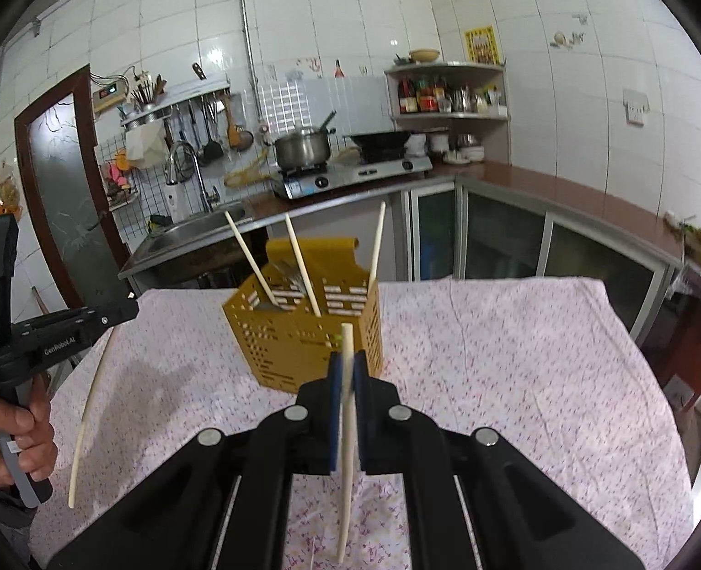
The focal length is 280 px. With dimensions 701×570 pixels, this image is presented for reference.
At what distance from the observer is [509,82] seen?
1.14 meters

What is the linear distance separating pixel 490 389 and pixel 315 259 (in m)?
0.25

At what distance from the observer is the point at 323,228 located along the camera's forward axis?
3.728ft

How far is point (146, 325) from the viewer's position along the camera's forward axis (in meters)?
0.47

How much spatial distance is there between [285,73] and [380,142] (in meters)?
0.68

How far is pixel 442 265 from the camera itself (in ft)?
4.85

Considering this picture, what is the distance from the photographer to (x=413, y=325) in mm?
400

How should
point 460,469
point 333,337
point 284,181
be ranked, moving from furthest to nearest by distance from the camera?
point 284,181, point 333,337, point 460,469

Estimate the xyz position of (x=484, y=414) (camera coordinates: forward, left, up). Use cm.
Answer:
(25.9, -14.7, -14.1)

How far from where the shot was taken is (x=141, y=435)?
0.851 ft

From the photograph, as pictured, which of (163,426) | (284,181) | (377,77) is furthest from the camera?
(377,77)

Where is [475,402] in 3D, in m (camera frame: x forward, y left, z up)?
(0.274, -0.141, -0.132)

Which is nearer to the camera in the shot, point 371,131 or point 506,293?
point 506,293

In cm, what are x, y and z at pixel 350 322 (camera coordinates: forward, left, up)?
(23.5, 0.0, -3.2)

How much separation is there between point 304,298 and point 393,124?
168.2cm

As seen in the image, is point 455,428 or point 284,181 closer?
point 455,428

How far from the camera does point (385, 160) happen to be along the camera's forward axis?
3.917 ft

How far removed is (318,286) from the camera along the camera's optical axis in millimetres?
317

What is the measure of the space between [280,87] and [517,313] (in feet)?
4.98

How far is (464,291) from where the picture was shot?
446 millimetres

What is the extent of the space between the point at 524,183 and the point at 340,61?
1215 millimetres

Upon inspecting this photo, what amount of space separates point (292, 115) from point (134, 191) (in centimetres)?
95.0

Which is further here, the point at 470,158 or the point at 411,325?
the point at 470,158
